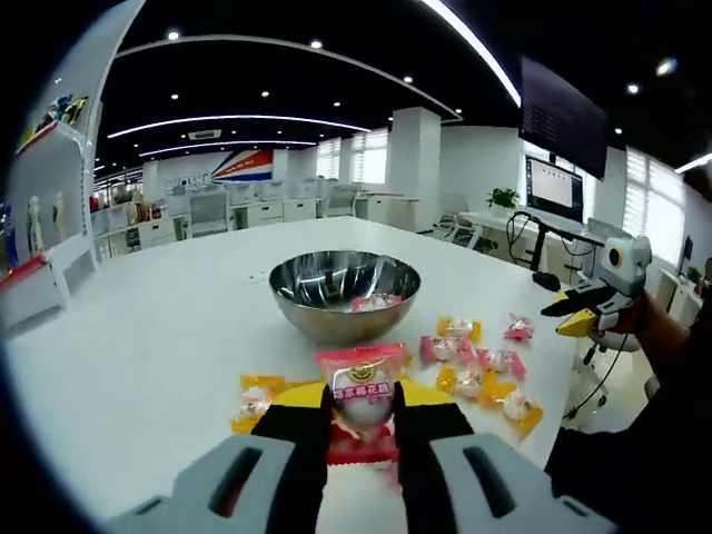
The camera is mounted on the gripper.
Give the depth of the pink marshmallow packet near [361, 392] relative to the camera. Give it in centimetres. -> In camera coordinates, the pink marshmallow packet near [361, 392] has a depth of 9.3 centimetres.
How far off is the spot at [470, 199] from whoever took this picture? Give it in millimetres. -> In camera coordinates, the spot at [470, 199] has a depth of 4422 millimetres.
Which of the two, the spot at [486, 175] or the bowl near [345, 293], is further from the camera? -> Checking the spot at [486, 175] against the bowl near [345, 293], the farther from the camera turns out to be the spot at [486, 175].
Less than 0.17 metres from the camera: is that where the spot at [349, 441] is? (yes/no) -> yes
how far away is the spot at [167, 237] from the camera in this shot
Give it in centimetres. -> The camera is separated from the spot at [167, 237] by 161.0 centimetres.
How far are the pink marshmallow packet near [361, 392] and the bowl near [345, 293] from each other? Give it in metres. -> The distance separating the pink marshmallow packet near [361, 392] and the bowl near [345, 293] is roughly 0.266 metres.
